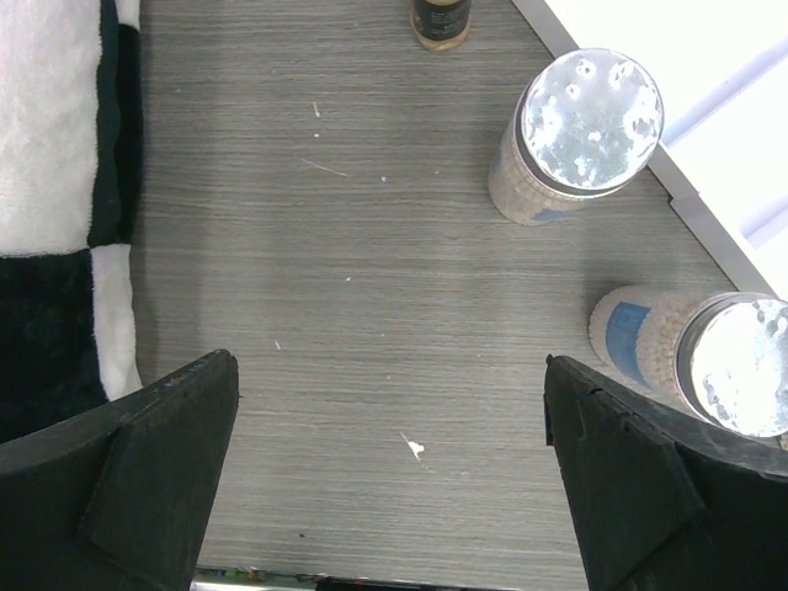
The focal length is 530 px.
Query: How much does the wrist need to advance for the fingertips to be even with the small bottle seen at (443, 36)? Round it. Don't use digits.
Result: twenty-six centimetres
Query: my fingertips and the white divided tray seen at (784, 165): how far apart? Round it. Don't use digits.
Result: thirty-three centimetres
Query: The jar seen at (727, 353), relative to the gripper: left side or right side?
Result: right
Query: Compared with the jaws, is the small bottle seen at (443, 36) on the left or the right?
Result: right
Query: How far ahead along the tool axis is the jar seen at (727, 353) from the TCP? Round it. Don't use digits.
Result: four centimetres
